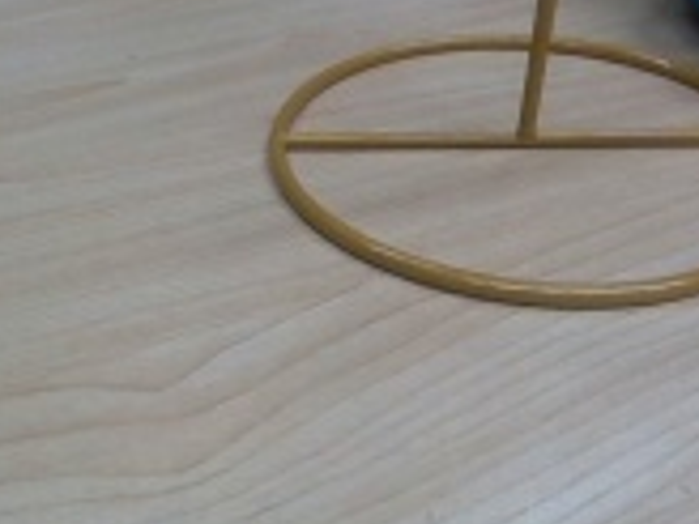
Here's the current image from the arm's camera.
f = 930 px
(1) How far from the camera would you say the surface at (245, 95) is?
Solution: 32.6 centimeters
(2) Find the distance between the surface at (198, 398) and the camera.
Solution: 20.4 centimeters
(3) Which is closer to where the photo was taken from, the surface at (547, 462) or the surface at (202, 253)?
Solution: The surface at (547, 462)
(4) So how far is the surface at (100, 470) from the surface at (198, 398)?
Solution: 2.8 centimeters
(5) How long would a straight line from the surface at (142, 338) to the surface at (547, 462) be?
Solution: 9.6 centimeters
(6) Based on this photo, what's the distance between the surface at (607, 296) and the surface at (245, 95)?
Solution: 15.3 centimeters
